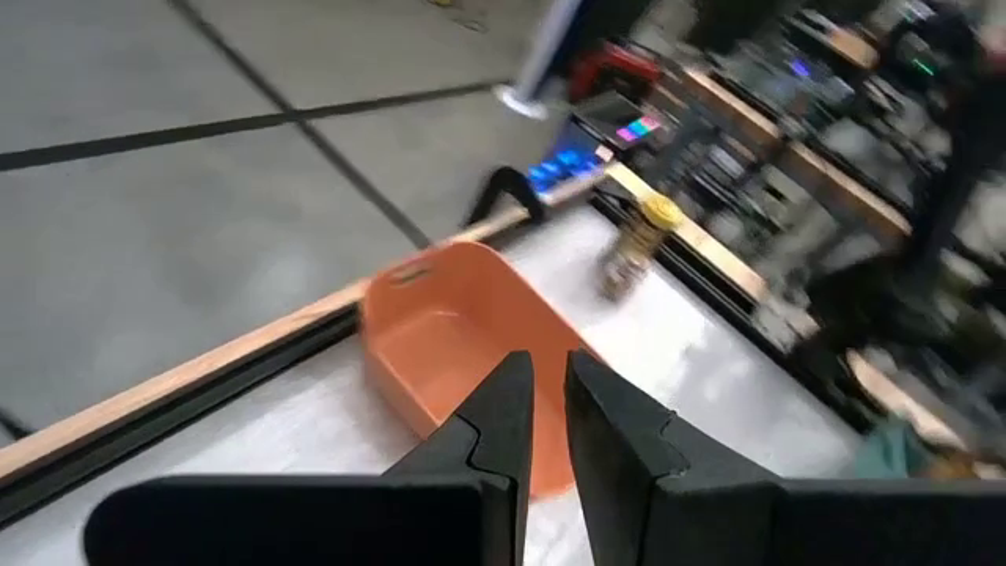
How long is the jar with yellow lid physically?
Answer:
134 millimeters
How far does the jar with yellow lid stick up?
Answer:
105 millimeters
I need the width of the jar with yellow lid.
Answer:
44 millimeters
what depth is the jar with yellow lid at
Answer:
591 millimeters
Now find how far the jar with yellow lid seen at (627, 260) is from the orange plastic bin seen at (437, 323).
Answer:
245 millimeters
